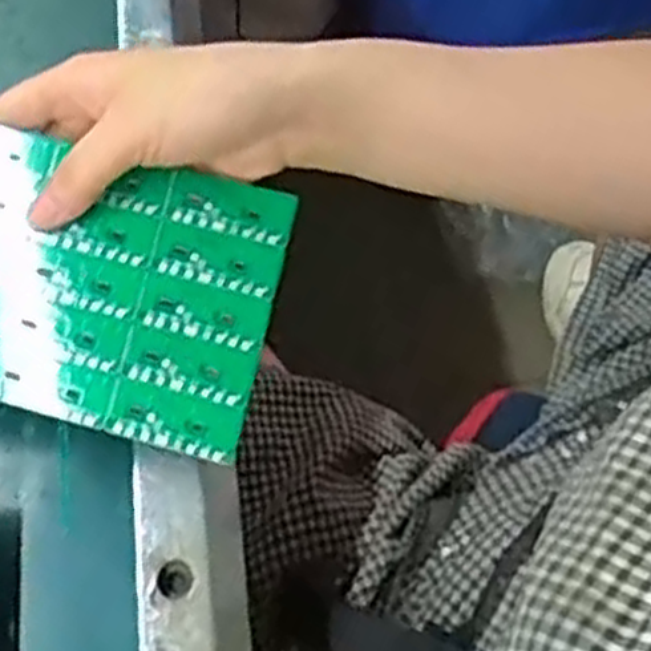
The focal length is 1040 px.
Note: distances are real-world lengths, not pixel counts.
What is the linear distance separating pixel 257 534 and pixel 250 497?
0.022 metres

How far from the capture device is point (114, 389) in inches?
15.26

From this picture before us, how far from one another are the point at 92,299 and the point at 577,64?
0.201 meters

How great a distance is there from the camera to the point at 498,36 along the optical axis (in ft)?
4.210

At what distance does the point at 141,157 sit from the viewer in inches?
14.45

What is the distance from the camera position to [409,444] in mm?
637

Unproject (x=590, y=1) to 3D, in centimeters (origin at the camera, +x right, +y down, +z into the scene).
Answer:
(33.1, -40.4, 129.2)

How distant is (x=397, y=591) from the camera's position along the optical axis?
0.553 m

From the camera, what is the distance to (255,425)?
596mm

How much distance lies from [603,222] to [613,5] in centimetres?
96.1

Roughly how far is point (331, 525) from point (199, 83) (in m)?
0.281

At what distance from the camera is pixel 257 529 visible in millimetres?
558

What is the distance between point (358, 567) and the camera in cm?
53.4

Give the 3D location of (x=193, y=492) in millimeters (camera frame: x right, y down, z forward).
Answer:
(-52, 63, 414)

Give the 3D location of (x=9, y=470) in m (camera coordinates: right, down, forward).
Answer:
(-0.132, 0.060, 0.442)

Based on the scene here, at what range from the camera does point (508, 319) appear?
1.168 meters
